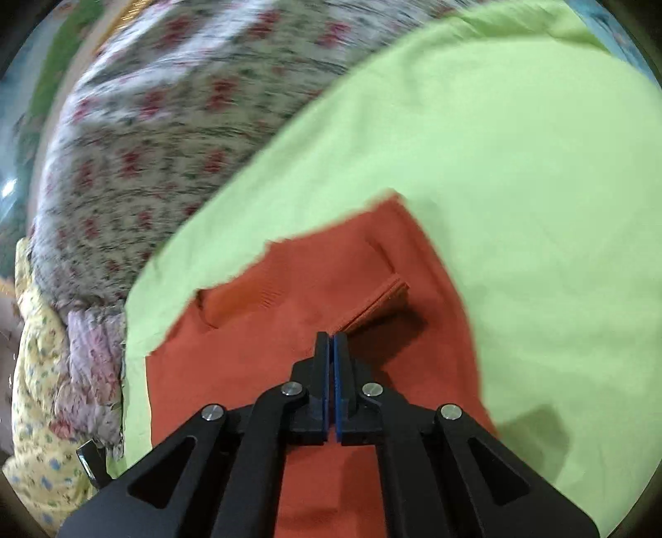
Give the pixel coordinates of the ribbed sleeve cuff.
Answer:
(381, 301)

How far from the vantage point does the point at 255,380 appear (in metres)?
0.21

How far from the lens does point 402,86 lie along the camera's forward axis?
240 mm

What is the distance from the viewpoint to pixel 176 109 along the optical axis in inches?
9.59

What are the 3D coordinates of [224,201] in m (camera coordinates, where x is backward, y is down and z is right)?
(-0.348, -0.106, -0.158)

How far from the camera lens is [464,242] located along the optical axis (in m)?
0.16

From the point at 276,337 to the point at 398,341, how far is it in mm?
115

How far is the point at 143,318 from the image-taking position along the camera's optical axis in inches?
16.24

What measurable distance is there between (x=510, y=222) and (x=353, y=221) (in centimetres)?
12.4

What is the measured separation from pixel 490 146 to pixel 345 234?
149 millimetres

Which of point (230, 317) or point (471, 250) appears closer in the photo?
point (471, 250)

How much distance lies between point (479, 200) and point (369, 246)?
0.300 feet

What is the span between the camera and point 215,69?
0.22 m

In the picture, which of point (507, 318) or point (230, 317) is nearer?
point (507, 318)

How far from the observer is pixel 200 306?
0.31 m

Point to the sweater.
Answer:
(289, 364)

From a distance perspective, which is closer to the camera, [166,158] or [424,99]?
[424,99]

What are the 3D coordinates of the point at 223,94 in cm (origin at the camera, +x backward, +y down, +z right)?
(-25.4, -23.4, -14.1)

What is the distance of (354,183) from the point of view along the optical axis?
24.0cm
